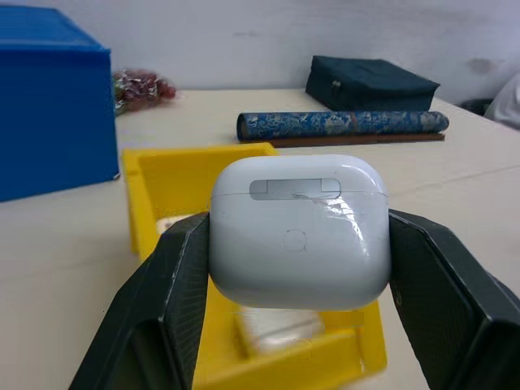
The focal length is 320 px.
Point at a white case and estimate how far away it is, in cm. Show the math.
Pixel: (300, 231)
Edge pixels: (210, 232), (388, 232)
Span in the image = 388 - 210 = 178 px
Physical span ≈ 5.0 cm
Distance = focal length · physical span / span in the image = 320 · 5.0 / 178 = 9.0 cm
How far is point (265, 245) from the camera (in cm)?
8.8
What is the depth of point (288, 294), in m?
0.09
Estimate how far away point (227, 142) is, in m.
0.48
